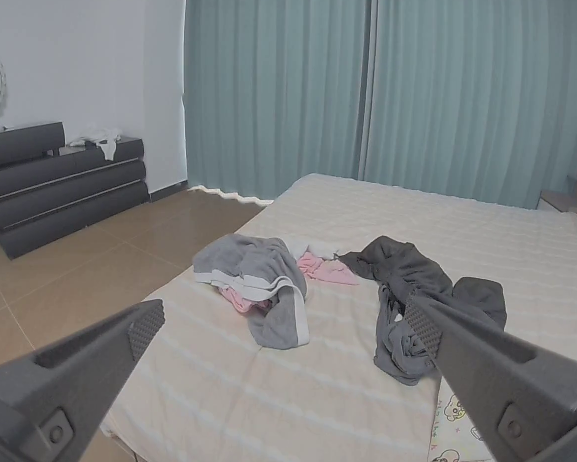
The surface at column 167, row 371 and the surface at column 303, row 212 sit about 2.5 feet from each other.
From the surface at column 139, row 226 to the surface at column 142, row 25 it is 5.0 feet.
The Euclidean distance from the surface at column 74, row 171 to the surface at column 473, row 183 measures 8.9 feet.
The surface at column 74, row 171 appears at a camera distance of 4.5 feet.
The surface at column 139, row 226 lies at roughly 5.5 feet from the camera.
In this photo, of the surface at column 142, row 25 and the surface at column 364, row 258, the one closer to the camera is the surface at column 364, row 258.
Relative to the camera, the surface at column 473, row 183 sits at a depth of 5.0 feet.
